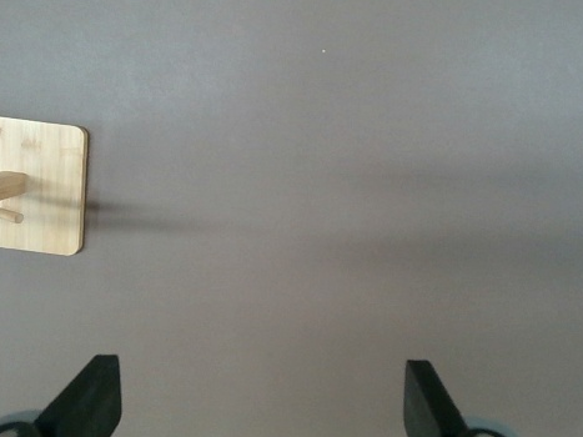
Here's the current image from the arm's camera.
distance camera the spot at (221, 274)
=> Measured from the camera, the spot at (221, 274) is 61.9 centimeters away.
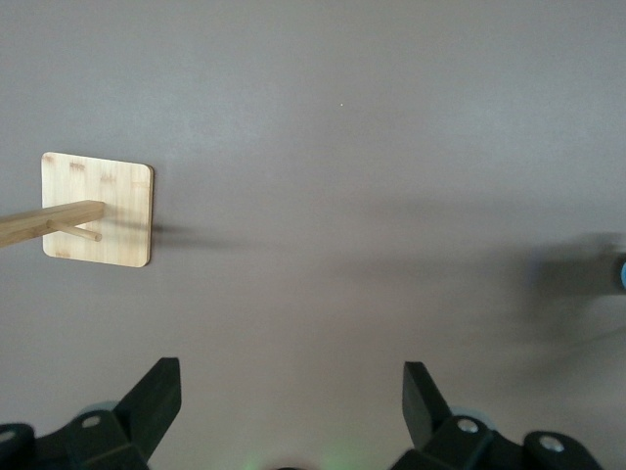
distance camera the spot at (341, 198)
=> Measured from the camera, the spot at (341, 198) is 58.6 centimeters away.
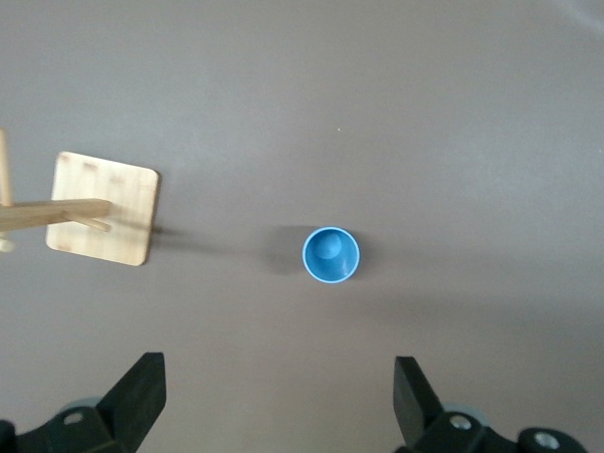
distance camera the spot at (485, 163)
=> Measured from the camera, the spot at (485, 163) is 63.6 centimeters away.
